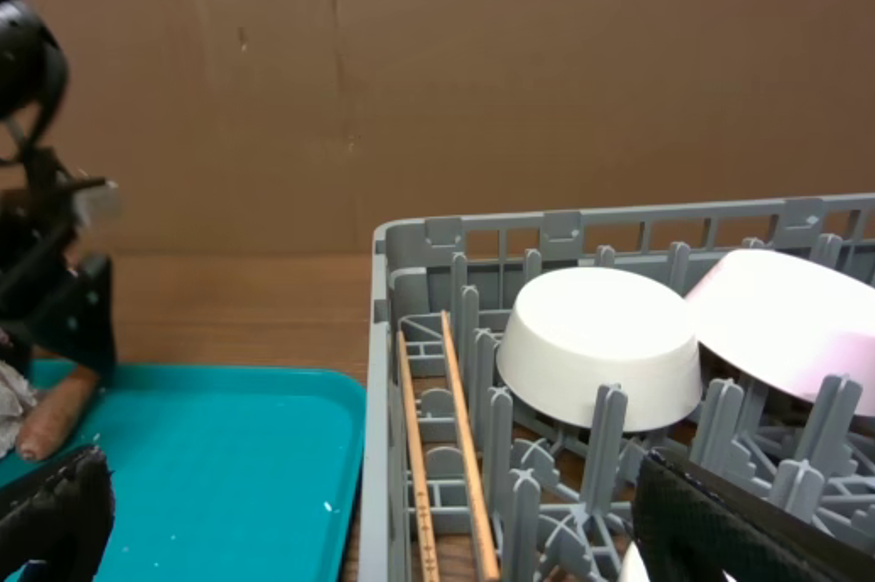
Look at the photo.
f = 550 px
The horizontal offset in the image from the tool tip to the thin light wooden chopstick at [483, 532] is 5 centimetres to the right.
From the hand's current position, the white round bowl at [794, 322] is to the right.
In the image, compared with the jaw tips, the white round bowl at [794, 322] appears higher.
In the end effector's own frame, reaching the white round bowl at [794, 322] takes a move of 22 centimetres to the right, 7 centimetres down and 18 centimetres forward.
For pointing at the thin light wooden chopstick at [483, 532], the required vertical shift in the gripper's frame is down.
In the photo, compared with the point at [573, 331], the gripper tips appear lower.
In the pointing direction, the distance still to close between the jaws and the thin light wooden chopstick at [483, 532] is 11 centimetres.
